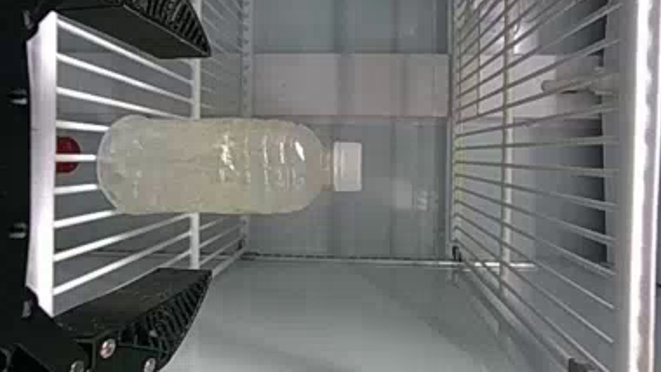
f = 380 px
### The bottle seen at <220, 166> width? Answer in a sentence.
The bottle seen at <220, 166> measures 5.6 cm across.

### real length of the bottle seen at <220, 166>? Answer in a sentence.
Along its longest axis, the bottle seen at <220, 166> measures 15.1 cm.

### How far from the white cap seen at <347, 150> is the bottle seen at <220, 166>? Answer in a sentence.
Taking depth into account, the bottle seen at <220, 166> and the white cap seen at <347, 150> are 7.4 cm apart.

